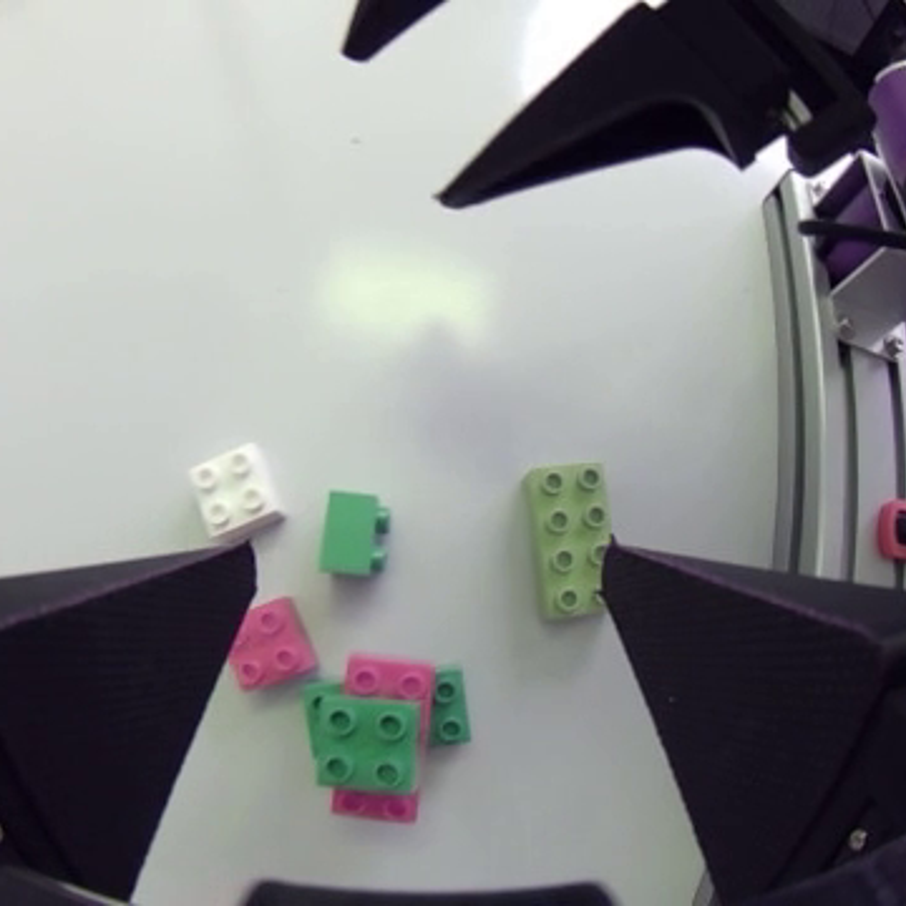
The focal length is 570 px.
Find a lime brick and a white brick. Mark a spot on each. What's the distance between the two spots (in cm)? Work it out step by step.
Lime brick: pixel (570, 537), depth ≈ 22.3 cm
White brick: pixel (235, 489), depth ≈ 22.6 cm
Difference in the image plane ≈ 13.8 cm
Depth difference = 22.6 - 22.3 = 0.3 cm
Total distance = sqrt(difference in the image plane^2 + depth difference^2) = sqrt(13.8^2 + 0.3^2) = 13.8 cm
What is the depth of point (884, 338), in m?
0.233
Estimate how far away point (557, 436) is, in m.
0.256
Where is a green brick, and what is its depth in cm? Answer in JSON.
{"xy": [371, 736], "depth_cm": 15.8}
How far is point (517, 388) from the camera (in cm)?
26.3
